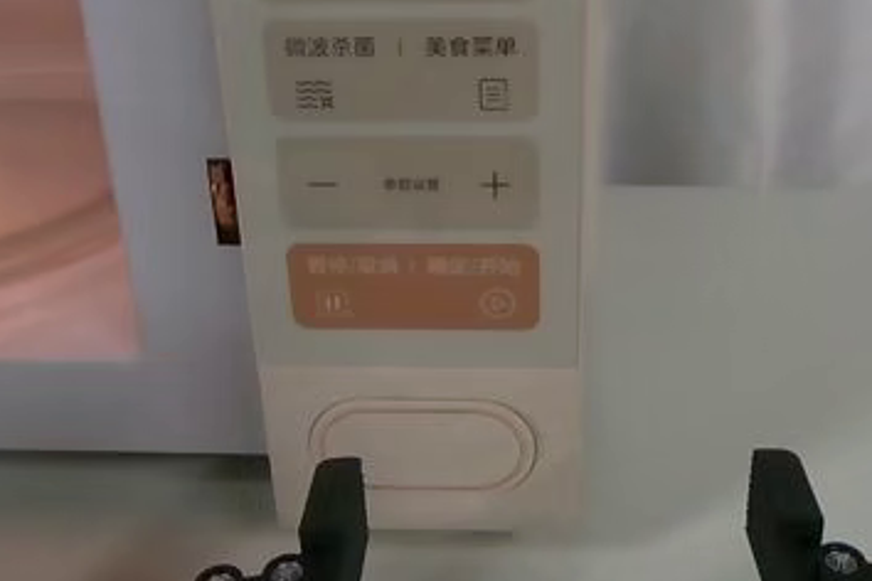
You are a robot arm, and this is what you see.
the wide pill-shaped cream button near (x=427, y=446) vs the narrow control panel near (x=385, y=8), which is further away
Looks like the wide pill-shaped cream button.
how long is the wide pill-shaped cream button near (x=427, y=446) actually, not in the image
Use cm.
Looks like 5.7 centimeters.
